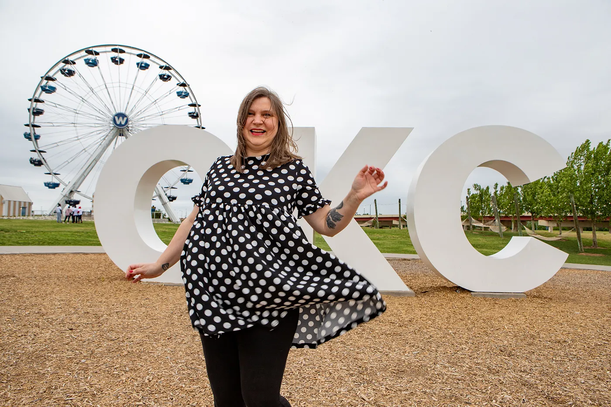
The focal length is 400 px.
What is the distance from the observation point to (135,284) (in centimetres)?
633

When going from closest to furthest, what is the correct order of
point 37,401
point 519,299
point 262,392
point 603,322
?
1. point 262,392
2. point 37,401
3. point 603,322
4. point 519,299

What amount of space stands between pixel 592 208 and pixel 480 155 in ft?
39.8

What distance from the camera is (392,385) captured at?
2791 mm

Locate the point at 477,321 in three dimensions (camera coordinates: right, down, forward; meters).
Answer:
(1.94, 1.33, 4.52)

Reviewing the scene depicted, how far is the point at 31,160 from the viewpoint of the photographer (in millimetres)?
22719

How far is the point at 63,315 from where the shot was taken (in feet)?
14.4

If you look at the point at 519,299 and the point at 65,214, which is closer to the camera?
the point at 519,299

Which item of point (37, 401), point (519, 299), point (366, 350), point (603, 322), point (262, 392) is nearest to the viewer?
point (262, 392)

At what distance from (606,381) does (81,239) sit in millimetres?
15471

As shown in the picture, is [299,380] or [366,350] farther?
[366,350]

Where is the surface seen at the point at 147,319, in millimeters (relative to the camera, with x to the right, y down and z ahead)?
(-1722, 1259, 4375)

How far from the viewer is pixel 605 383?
9.50ft

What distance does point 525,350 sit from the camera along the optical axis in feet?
11.8

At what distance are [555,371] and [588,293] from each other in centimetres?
438

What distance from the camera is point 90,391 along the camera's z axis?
2639 mm

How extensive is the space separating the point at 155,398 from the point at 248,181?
6.14 ft

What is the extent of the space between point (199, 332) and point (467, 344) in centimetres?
309

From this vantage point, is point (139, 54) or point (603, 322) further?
point (139, 54)

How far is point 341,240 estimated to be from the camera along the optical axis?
5.62 m

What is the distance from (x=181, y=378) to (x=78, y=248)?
9.94 meters

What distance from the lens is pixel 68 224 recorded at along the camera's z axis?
2103 centimetres

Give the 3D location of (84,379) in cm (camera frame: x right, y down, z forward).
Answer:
(-154, 123, 281)
